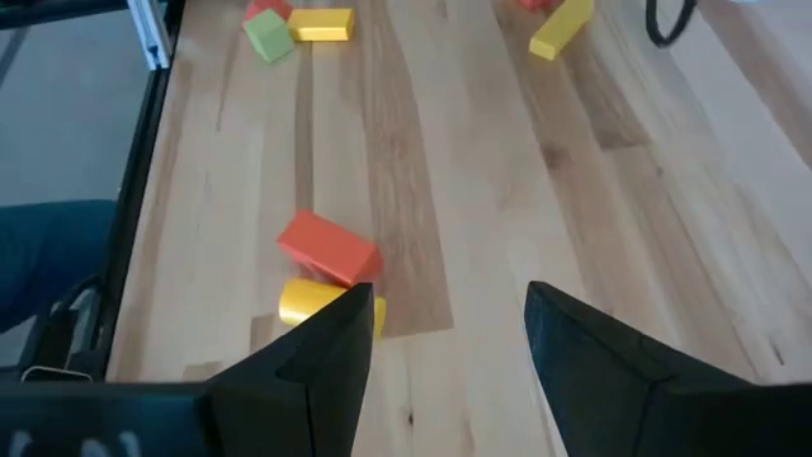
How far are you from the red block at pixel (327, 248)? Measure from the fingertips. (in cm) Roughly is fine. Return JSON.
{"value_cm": 17}
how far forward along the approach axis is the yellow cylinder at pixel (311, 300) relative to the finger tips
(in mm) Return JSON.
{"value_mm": 125}
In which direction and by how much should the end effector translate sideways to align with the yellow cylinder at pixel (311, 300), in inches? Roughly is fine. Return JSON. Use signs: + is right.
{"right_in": -3}
